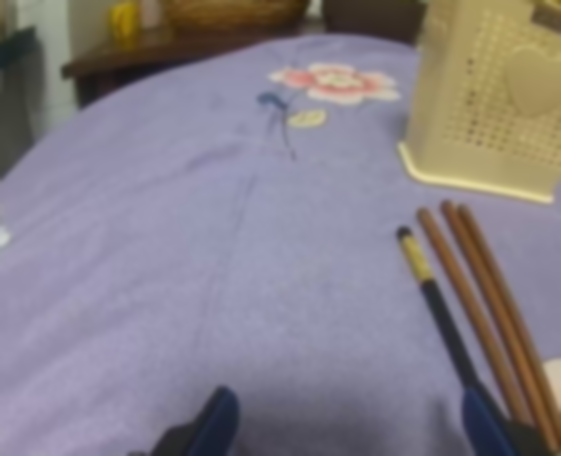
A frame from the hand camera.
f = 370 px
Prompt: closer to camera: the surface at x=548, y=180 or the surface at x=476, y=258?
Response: The surface at x=476, y=258

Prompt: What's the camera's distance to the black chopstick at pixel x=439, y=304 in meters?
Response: 0.156 meters

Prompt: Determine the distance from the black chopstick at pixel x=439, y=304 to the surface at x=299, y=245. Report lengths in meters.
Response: 0.076 meters

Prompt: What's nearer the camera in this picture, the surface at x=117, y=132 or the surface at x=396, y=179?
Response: The surface at x=396, y=179

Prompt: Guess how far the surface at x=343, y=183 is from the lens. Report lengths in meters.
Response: 0.235 meters

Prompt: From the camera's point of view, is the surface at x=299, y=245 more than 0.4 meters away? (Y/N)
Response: N

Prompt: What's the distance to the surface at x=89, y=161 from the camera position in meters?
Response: 0.263 meters

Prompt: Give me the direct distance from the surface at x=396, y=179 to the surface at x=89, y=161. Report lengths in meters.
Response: 0.235 meters

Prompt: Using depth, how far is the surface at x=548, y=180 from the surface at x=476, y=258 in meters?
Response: 0.126 meters

